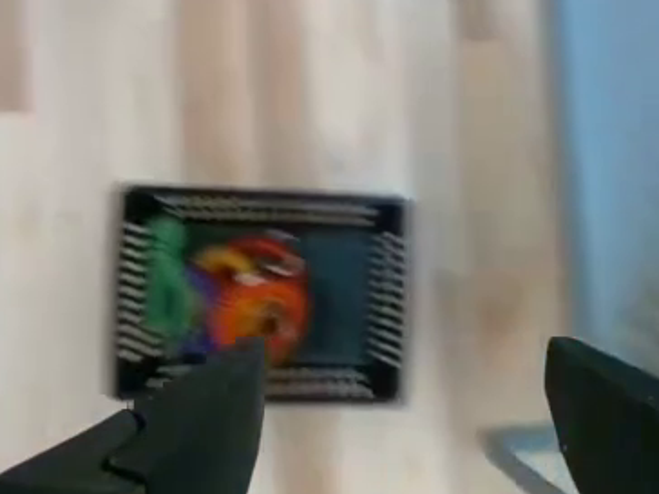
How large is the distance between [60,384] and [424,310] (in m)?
0.224

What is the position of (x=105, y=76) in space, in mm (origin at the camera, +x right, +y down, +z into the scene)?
(-136, -104, 367)

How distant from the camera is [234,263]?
34.4 cm

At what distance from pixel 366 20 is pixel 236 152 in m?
0.119

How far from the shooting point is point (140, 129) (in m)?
0.366

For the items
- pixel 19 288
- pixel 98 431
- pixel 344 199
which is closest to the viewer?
pixel 98 431

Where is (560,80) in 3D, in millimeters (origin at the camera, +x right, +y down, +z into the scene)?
(152, -109, 383)

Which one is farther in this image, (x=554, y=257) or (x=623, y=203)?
(x=554, y=257)

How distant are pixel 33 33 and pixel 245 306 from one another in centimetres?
21.4

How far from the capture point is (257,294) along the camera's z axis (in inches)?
12.95

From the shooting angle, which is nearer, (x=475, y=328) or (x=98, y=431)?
(x=98, y=431)

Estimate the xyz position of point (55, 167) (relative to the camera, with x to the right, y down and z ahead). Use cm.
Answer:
(-16.5, -4.8, 36.2)

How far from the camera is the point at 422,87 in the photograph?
377 millimetres

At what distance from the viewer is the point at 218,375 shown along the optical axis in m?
0.086

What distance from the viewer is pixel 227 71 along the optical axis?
371mm

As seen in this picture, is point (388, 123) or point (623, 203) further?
point (388, 123)

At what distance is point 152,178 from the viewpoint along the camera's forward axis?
365 mm

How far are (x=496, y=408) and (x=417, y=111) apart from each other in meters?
0.195

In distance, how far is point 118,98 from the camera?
36.7 cm

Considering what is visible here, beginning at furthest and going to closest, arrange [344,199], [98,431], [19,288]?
[19,288], [344,199], [98,431]

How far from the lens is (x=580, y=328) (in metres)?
0.372

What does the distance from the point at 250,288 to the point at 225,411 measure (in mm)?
249
